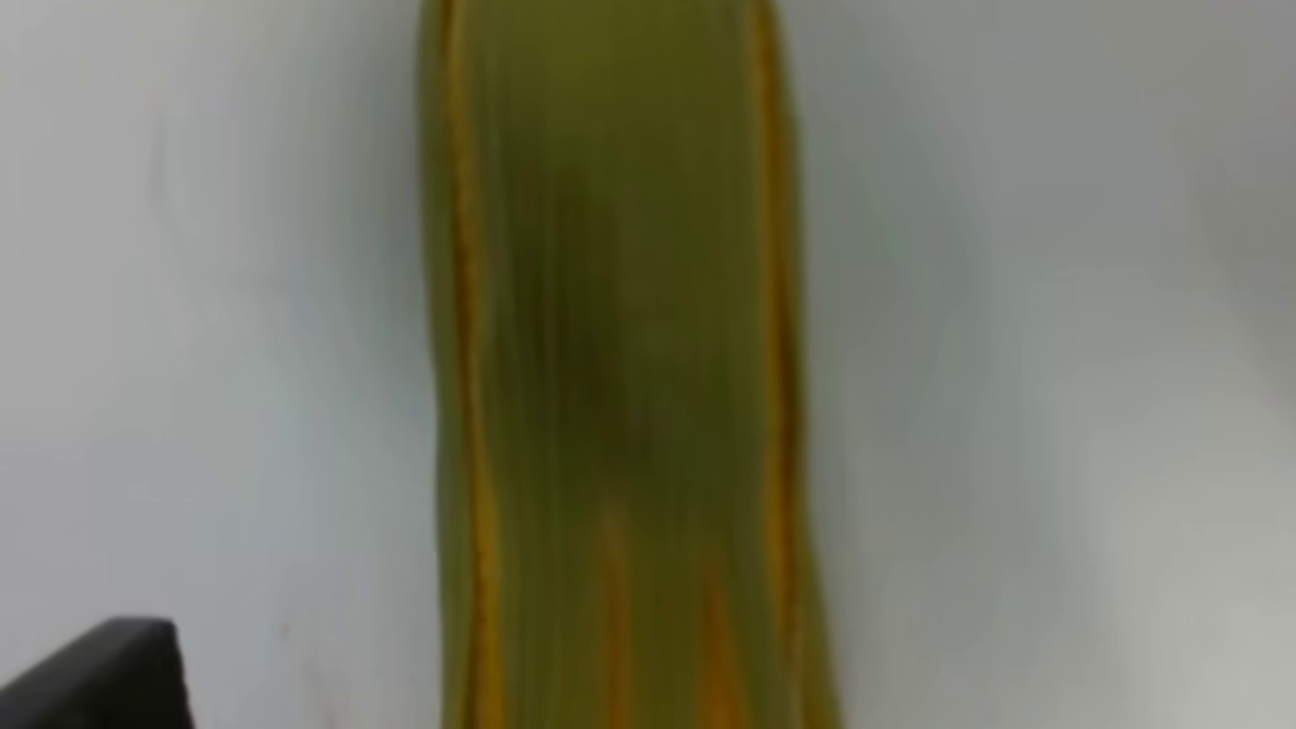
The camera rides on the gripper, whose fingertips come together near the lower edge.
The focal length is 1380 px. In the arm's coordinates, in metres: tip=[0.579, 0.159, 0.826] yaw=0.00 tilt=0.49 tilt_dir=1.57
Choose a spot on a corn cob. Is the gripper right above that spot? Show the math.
Corn cob: at (632, 87)
Going straight down, the gripper lands at: (730, 635)
Offset right in the picture ≈ -0.013 m
Offset up in the picture ≈ 0.067 m
Picture right, in the arm's axes = (cos(yaw), sin(yaw)) = (cos(0.00), sin(0.00)) = (1.000, 0.000)
Picture up, in the arm's axes = (-sin(yaw), cos(yaw)) = (0.000, 1.000)
Move = offset right × picture right + offset up × picture up = -0.013 × (1.000, 0.000) + 0.067 × (0.000, 1.000) = (-0.013, 0.067) m
Target = tip + move = (0.579, 0.159) + (-0.013, 0.067) = (0.566, 0.226) m
Distance to move = √((-0.013)² + 0.067²) = 0.068 m
Lined up (within 0.02 m)? 0.068 ≥ 0.02, so no
